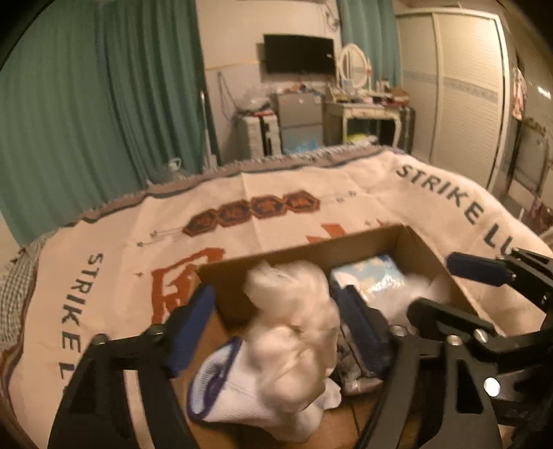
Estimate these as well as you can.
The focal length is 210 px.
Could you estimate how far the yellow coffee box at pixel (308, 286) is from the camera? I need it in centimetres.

Yellow coffee box not found.

